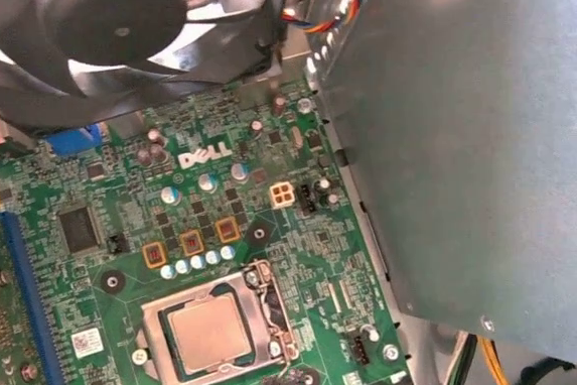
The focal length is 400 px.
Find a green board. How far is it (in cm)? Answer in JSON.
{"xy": [313, 247], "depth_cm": 20.2}
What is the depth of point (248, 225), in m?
0.200
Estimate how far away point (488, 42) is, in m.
0.097
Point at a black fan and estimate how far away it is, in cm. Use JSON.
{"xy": [117, 24], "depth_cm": 10.2}
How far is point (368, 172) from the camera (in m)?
0.195
